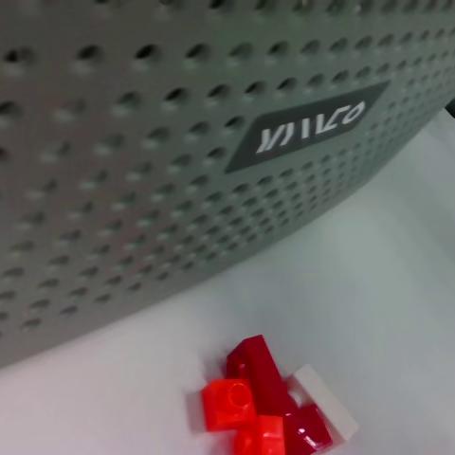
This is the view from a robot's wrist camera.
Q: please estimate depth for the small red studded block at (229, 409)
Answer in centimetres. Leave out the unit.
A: 19.9
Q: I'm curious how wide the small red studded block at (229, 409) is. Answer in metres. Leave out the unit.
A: 0.017
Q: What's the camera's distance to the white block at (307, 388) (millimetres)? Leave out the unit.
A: 216
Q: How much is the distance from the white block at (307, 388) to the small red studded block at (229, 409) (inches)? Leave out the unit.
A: 1.3
